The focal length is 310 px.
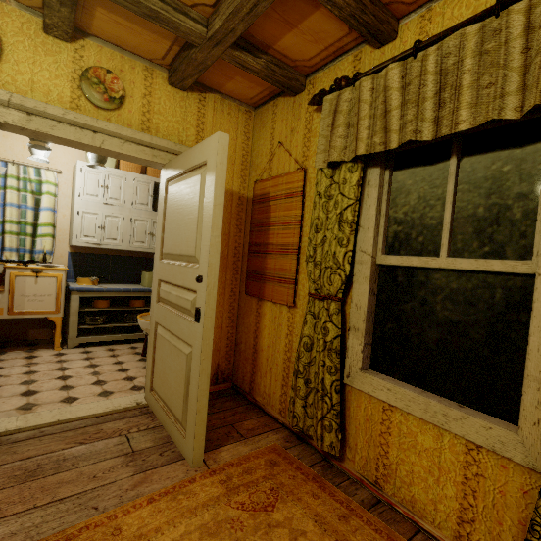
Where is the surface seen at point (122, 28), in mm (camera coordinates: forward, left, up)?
(2292, 1047, 1722)

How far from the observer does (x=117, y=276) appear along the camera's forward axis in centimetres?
502

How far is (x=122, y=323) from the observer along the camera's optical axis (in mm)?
4636

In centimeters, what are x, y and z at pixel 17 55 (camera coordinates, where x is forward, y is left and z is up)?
(217, 168, 143)

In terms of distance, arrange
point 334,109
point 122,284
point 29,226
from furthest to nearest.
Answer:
point 122,284, point 29,226, point 334,109

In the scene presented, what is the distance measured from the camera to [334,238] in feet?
6.84

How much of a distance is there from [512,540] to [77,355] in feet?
14.3

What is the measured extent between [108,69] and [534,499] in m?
3.61

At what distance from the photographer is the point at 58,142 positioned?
2.44m

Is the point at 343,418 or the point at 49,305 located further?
the point at 49,305

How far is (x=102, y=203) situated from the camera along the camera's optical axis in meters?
4.42

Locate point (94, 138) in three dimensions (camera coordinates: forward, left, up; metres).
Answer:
(2.42, 1.32, 0.99)

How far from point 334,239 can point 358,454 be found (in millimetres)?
1402

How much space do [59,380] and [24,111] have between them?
2.44 meters

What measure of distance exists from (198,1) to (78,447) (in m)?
2.99

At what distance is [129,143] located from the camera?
8.42 ft

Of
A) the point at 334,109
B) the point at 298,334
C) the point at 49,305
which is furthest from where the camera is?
the point at 49,305

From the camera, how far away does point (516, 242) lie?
4.75 feet

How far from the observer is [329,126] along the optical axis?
84.2 inches

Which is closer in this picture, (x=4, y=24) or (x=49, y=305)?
(x=4, y=24)

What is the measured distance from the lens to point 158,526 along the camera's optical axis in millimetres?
1556

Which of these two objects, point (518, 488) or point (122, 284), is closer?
point (518, 488)

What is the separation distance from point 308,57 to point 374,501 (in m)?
3.05
